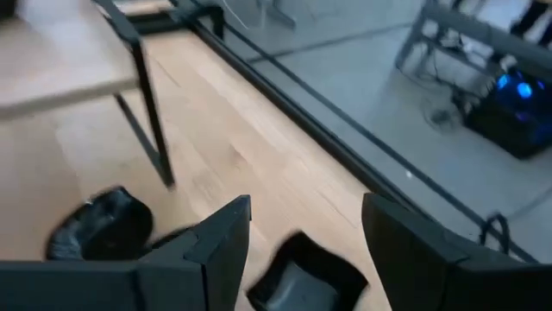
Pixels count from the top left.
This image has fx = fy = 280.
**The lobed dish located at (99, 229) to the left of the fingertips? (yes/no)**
Yes

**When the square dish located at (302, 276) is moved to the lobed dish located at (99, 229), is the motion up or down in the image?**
up

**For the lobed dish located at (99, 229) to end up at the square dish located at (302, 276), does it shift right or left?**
right

